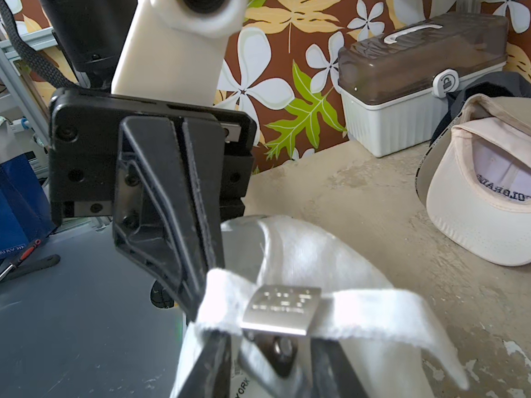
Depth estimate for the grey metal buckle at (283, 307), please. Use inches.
3.4 inches.
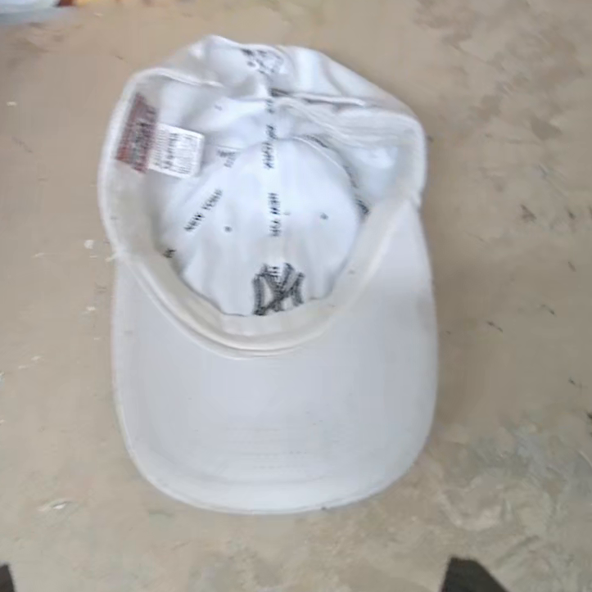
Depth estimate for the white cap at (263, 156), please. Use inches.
13.6 inches.
